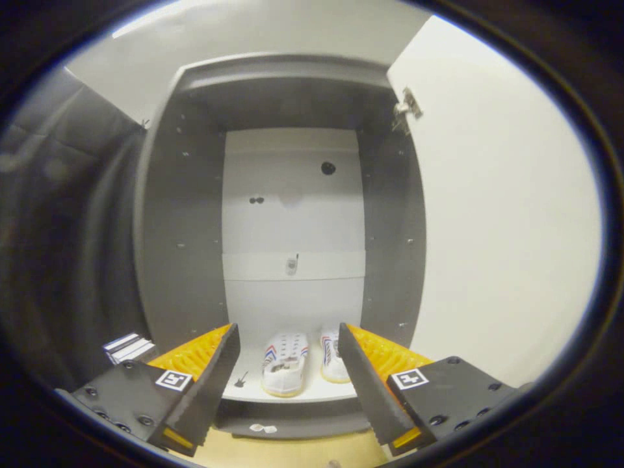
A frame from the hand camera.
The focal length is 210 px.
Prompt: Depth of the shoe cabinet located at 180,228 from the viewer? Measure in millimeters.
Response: ~270 millimetres.

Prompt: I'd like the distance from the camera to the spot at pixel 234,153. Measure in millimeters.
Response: ~492 millimetres.

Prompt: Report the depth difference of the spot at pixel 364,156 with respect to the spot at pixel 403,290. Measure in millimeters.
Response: ~164 millimetres.

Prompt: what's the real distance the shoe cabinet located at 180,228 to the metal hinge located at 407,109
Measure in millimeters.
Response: ~380 millimetres.

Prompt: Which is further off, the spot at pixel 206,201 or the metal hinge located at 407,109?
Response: The spot at pixel 206,201.

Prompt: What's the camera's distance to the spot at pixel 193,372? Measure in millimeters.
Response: ~66 millimetres.

